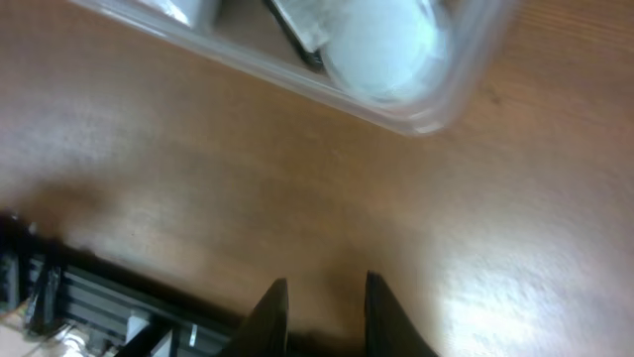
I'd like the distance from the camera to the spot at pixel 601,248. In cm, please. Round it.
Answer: 22 cm
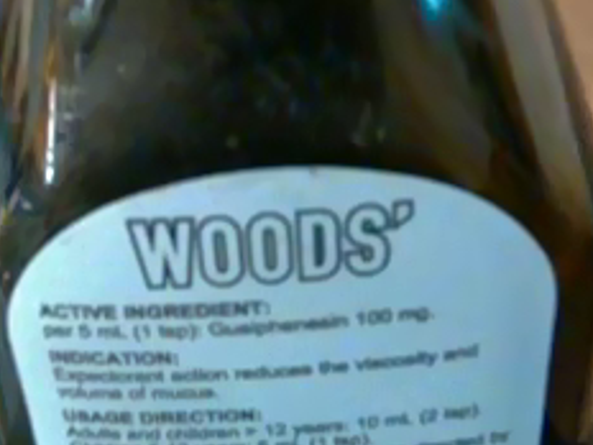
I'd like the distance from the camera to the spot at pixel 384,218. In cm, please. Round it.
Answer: 6 cm
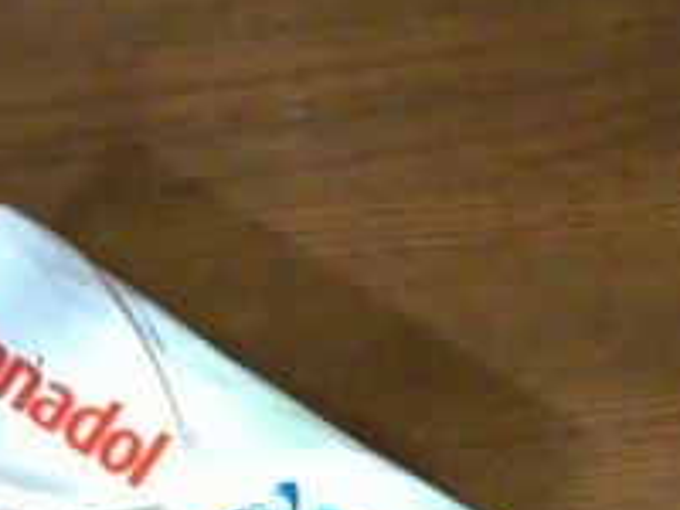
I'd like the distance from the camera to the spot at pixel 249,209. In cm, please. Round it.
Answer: 25 cm
